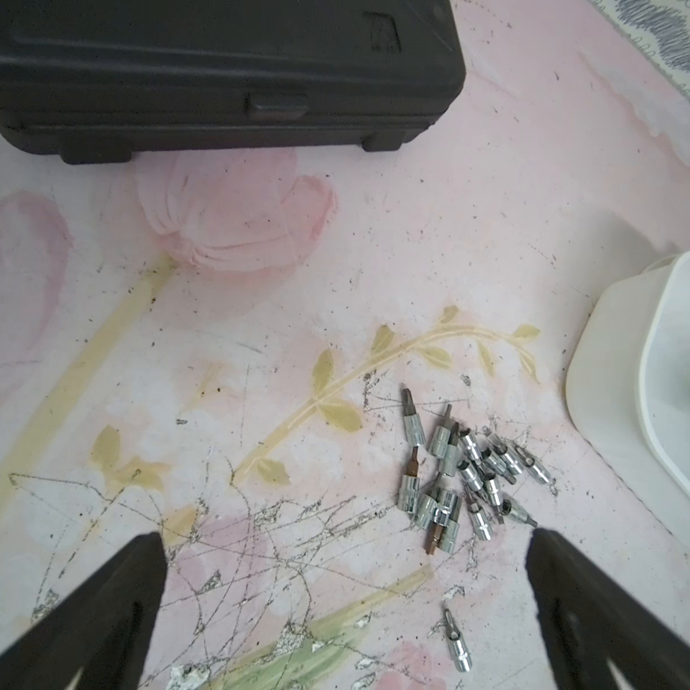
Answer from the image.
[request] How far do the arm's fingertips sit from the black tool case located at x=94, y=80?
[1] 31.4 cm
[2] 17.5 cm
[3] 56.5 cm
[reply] [2]
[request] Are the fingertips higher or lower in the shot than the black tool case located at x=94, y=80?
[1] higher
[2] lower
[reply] [2]
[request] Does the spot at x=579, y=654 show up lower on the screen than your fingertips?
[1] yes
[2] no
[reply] [1]
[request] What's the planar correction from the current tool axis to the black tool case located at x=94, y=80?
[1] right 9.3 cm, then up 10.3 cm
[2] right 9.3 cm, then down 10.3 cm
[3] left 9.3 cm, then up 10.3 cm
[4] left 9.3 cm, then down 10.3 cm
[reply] [3]
